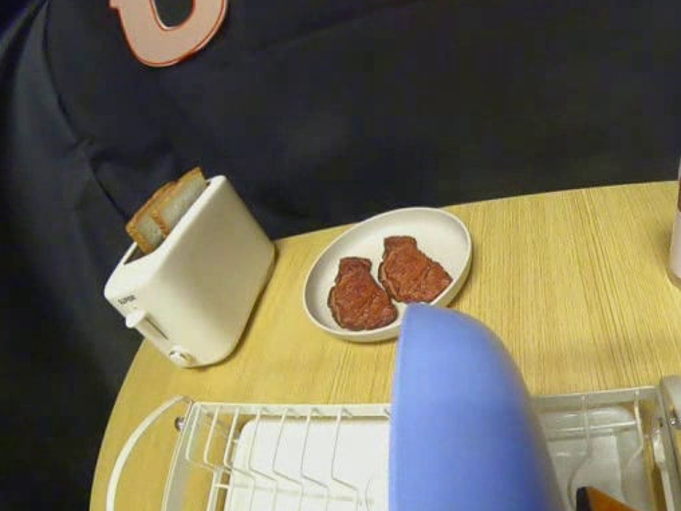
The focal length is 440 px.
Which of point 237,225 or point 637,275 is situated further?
point 237,225

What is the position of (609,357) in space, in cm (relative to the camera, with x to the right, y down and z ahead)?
(20.4, 9.0, 28.3)

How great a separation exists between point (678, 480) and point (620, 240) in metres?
0.305

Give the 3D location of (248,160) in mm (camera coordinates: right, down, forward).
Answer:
(-160, -172, 690)

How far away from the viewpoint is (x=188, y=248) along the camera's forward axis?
17.62 inches

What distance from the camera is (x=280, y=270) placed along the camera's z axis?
0.577 metres

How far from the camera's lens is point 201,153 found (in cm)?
71.2

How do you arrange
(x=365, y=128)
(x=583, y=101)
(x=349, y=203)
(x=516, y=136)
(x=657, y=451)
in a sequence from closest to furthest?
(x=657, y=451) < (x=583, y=101) < (x=516, y=136) < (x=365, y=128) < (x=349, y=203)

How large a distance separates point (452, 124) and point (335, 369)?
1.217 ft

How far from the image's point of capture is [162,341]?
0.452 metres

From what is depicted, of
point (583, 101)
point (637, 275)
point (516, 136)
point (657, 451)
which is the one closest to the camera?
point (657, 451)

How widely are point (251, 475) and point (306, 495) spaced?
62 millimetres

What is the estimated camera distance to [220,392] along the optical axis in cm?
45.2

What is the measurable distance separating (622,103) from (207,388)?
0.617 m

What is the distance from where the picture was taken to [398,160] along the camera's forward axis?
0.605 metres

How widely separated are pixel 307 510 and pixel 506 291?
285mm

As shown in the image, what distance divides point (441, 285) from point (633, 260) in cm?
18.9

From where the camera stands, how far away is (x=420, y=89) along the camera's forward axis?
521 millimetres

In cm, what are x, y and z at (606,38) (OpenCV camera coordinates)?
(26.2, -30.6, 38.6)

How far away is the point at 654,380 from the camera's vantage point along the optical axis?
0.810 feet

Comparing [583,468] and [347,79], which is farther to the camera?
[347,79]

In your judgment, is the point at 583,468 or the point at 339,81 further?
the point at 339,81

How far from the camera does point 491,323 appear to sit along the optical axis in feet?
1.196
